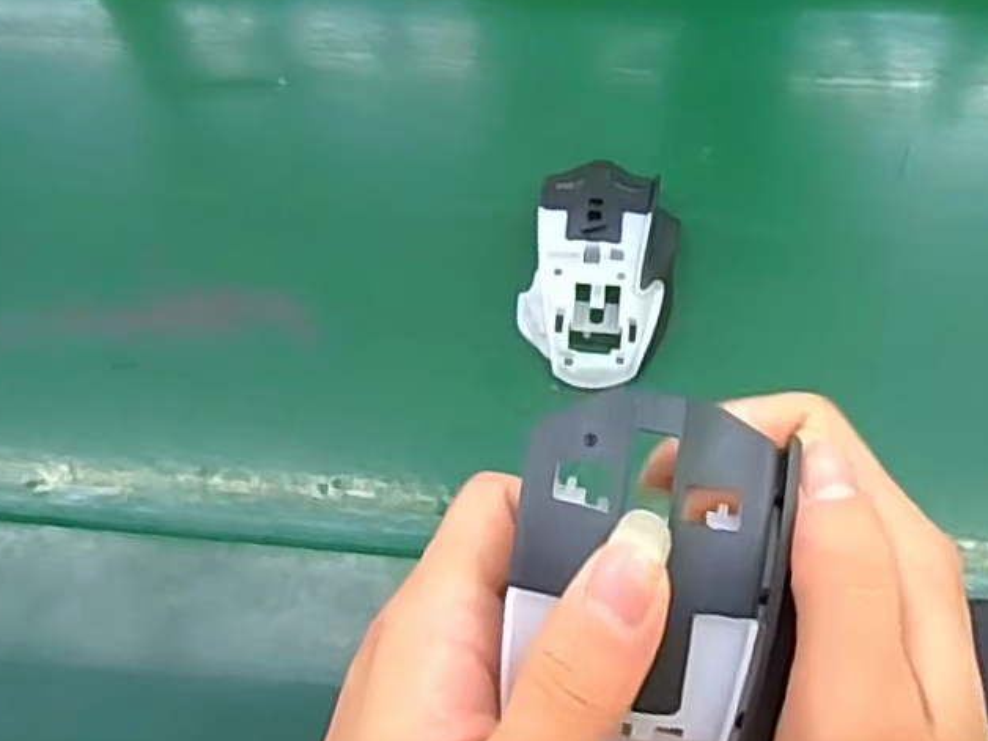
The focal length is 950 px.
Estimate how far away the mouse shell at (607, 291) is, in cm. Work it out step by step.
Edge pixels: (622, 168), (575, 388)
True size ≈ 10.4 cm
Size in the image = √((622 − 575)² + (388 − 168)²) = 225 px
Depth = focal length × true size ÷ size in the image = 950 × 10.4 ÷ 225 = 43.9 cm
